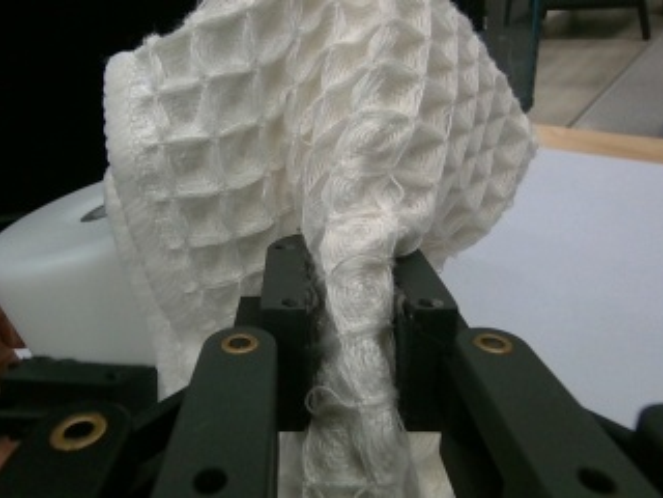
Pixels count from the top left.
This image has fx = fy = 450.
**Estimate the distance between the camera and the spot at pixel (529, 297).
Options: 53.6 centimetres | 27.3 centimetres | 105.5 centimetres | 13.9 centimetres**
27.3 centimetres

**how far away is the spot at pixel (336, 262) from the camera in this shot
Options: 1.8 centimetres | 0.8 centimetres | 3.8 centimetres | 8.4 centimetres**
8.4 centimetres

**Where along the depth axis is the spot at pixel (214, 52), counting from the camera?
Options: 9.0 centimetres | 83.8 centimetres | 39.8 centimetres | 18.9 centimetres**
9.0 centimetres

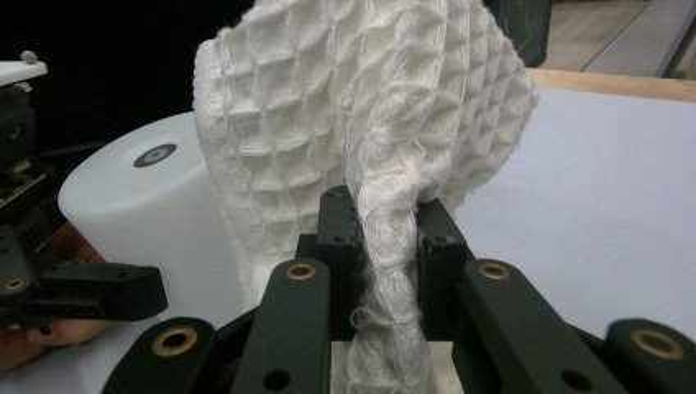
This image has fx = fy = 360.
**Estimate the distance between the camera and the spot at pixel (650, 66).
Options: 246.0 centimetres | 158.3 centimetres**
158.3 centimetres

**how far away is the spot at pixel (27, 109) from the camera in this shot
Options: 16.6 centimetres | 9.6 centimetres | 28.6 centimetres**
16.6 centimetres

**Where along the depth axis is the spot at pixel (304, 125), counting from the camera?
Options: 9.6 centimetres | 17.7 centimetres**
9.6 centimetres

